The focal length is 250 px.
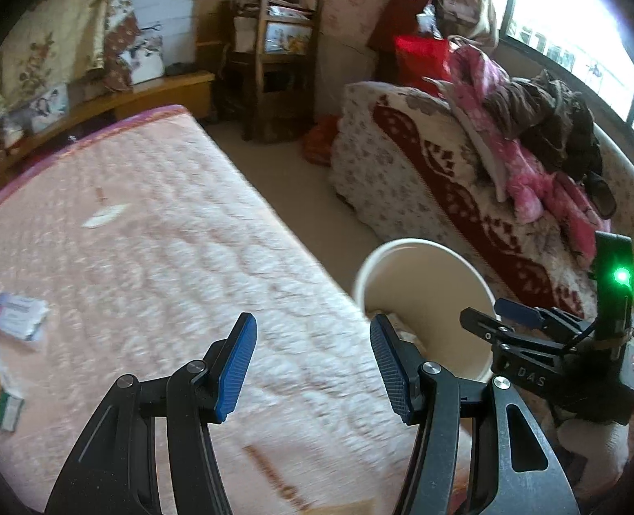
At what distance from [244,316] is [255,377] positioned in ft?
0.24

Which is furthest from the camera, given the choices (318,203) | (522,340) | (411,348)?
(318,203)

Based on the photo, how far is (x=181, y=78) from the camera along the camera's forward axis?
0.90 metres

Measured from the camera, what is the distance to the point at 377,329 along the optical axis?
0.344 ft

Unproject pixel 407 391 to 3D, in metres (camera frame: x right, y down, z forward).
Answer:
(0.029, 0.042, 0.068)

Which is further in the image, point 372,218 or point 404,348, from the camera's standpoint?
point 372,218

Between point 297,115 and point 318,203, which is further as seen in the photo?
point 297,115

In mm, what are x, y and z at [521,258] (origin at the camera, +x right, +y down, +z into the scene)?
(467, 2, 434)

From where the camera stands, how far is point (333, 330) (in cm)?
18.9

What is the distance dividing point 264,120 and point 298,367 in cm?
126.6

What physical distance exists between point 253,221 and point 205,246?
5.6cm

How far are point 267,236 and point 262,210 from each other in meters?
0.04

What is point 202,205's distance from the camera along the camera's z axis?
10.09 inches

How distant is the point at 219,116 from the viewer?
1345mm

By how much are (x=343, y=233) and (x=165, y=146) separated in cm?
67.4

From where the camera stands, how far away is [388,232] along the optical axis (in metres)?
0.83

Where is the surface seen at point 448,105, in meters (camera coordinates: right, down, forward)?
(0.394, -0.453, 0.574)

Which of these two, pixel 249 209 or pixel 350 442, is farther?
pixel 249 209

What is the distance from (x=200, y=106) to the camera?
1052 mm

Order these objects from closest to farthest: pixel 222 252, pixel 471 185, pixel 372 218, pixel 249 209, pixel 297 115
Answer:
pixel 222 252 < pixel 249 209 < pixel 471 185 < pixel 372 218 < pixel 297 115

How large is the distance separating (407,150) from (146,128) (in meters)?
0.63

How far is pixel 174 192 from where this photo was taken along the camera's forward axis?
265 millimetres

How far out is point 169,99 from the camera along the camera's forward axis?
0.91 m
